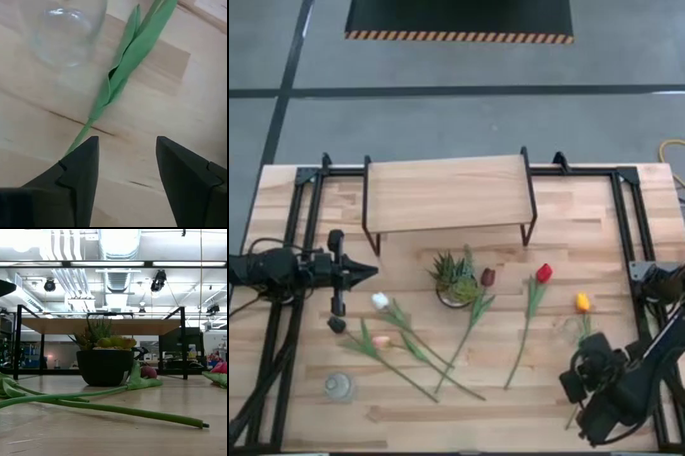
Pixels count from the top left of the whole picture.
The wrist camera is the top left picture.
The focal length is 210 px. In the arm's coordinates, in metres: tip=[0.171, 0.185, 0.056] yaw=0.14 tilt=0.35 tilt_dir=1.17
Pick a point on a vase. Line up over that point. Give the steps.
Vase: at (62, 28)
Going straight down, the gripper lands at: (109, 128)
Error right in the picture ≈ -0.039 m
Error up in the picture ≈ 0.082 m
Picture right, in the arm's axes = (cos(yaw), sin(yaw)) = (cos(0.14), sin(0.14)) = (0.990, 0.140)
Picture up, in the arm's axes = (-sin(yaw), cos(yaw)) = (-0.140, 0.990)
Move = error right · picture right + error up · picture up = -0.039 · (0.990, 0.140) + 0.082 · (-0.140, 0.990) = (-0.050, 0.076) m
Target = tip + move = (0.171, 0.185) + (-0.050, 0.076) = (0.121, 0.261) m
Length of the move = √((-0.050)² + 0.076²) = 0.091 m
Lined up already (within 0.02 m)? 0.091 ≥ 0.02, so no
